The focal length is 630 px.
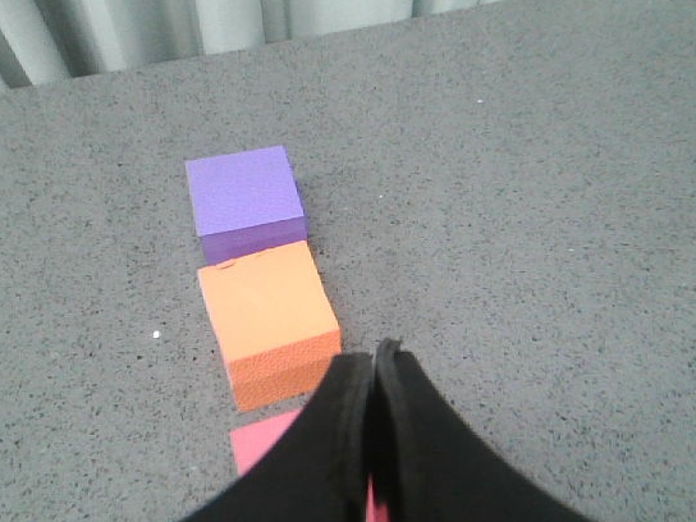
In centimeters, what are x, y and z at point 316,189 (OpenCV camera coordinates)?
(-2.2, -5.1, 45.1)

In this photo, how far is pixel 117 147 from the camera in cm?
47.6

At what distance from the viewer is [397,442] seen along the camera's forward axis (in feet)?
0.277

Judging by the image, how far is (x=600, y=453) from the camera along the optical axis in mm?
335

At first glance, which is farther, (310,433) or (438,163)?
(438,163)

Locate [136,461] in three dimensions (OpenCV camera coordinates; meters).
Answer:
(-0.110, 0.104, 0.336)

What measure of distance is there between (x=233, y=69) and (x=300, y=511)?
1.671 feet

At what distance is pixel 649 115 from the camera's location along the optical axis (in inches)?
19.58

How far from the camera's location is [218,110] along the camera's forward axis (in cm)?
50.2

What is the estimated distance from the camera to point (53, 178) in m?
0.458

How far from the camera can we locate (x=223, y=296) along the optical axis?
326mm

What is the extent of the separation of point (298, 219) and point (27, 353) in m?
0.176

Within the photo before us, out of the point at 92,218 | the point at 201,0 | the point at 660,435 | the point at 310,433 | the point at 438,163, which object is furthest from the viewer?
the point at 201,0

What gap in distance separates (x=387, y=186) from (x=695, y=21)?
1.188 ft

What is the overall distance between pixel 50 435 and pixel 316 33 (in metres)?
0.409

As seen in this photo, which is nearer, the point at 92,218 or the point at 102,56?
the point at 92,218

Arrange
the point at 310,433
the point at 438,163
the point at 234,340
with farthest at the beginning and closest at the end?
the point at 438,163, the point at 234,340, the point at 310,433

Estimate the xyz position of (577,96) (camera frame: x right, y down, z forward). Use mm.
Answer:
(189, -136, 511)

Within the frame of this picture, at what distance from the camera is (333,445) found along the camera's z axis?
84 mm

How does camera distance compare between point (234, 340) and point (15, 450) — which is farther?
point (15, 450)

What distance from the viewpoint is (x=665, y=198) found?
1.455 feet

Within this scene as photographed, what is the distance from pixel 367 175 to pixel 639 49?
0.948 ft

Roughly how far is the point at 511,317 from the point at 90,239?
279 millimetres
